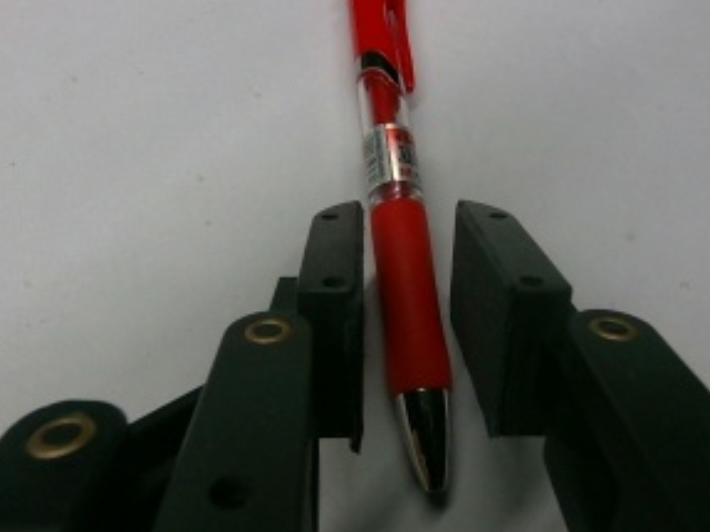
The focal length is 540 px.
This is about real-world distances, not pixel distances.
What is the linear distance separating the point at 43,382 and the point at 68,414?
0.048m

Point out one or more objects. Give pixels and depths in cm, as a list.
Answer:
- red plastic pen [402,209]: 10.7 cm

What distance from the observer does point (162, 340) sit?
0.105 metres

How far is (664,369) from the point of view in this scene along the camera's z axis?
2.48 inches

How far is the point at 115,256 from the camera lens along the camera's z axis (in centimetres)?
11.4

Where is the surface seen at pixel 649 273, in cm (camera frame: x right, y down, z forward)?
(6.1, 0.2, 10.9)

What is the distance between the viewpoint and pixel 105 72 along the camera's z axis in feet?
0.454

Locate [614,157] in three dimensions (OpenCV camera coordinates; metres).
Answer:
(0.060, -0.025, 0.123)

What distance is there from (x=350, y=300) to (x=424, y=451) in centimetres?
3.3

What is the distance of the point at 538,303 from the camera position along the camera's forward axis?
7.2 cm

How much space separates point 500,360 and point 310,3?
0.118 m

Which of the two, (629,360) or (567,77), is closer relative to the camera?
(629,360)

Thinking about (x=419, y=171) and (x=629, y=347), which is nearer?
(x=629, y=347)

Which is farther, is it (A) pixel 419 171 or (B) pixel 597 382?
(A) pixel 419 171

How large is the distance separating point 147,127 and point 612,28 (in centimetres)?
12.3

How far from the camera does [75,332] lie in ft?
0.349

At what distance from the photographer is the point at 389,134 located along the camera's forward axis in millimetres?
116

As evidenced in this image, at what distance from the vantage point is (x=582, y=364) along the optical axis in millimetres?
66
